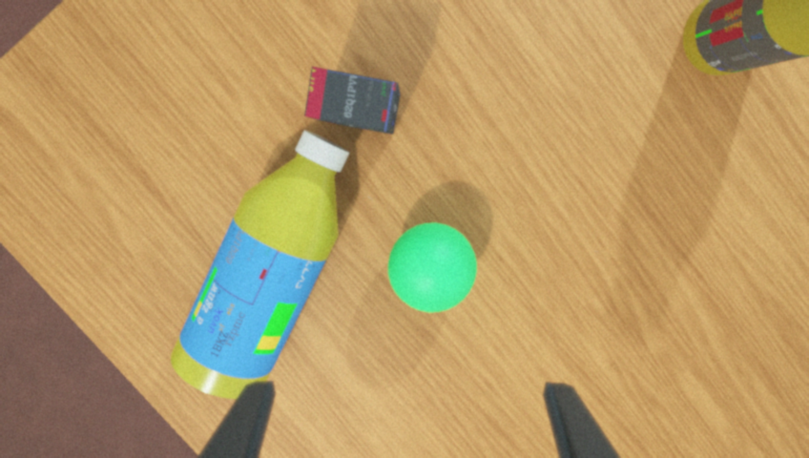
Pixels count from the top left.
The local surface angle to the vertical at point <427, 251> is 55 deg.
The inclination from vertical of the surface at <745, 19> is 0 deg.
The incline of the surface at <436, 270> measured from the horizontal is 9 deg.
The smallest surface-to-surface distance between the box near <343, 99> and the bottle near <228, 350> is 1 centimetre.
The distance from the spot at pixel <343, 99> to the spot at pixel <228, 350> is 16 centimetres.
